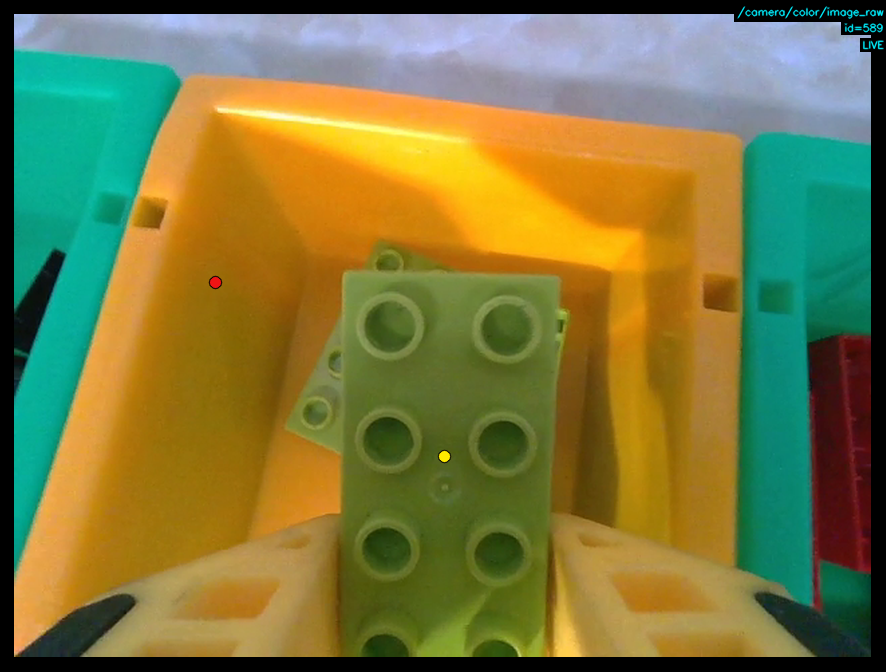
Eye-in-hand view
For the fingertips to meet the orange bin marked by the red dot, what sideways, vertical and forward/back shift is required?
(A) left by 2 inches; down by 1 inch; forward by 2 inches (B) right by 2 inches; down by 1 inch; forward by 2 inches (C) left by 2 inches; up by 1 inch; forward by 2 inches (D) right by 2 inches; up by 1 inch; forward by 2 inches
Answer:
(C)
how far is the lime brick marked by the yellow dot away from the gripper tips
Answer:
1 inch
